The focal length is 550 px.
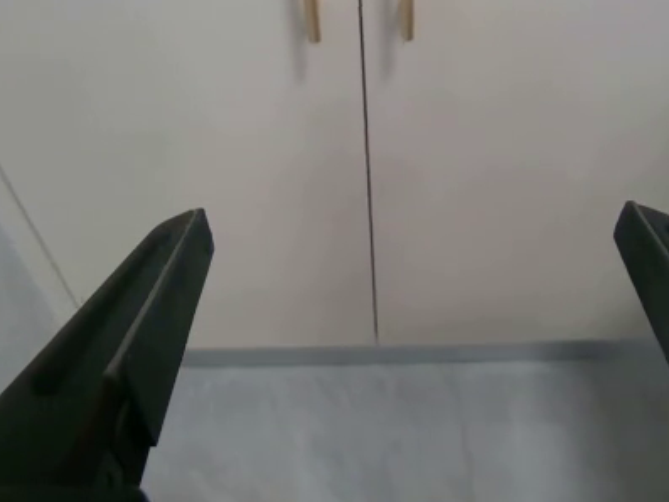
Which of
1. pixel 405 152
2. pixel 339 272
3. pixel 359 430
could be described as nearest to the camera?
pixel 405 152

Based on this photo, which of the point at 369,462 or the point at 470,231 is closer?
the point at 470,231

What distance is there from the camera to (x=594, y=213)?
623 millimetres

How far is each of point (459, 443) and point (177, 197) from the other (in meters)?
0.540

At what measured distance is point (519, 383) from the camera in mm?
878

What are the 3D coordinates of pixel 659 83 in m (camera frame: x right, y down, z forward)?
(0.317, -0.164, 0.506)

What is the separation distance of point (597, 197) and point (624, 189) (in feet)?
0.100

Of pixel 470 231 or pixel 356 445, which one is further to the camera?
pixel 356 445

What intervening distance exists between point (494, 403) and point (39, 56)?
29.68 inches

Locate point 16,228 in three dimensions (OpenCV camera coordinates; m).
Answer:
(-0.370, -0.027, 0.665)

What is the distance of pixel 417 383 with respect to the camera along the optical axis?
89.8cm

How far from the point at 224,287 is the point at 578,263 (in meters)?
0.461

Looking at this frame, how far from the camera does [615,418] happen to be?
0.815 m

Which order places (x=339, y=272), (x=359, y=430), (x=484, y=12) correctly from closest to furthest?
1. (x=484, y=12)
2. (x=339, y=272)
3. (x=359, y=430)

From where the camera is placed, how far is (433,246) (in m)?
0.671

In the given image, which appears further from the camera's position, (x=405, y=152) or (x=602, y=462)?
(x=602, y=462)

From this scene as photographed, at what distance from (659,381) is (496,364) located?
0.864 feet

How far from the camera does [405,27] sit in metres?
0.463

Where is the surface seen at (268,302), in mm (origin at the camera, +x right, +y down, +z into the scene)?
(-87, 69, 753)

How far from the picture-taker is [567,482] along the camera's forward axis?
2.486ft

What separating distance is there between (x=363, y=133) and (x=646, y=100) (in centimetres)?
28.5

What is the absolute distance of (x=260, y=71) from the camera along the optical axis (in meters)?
0.518

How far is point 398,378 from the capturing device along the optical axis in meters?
0.909
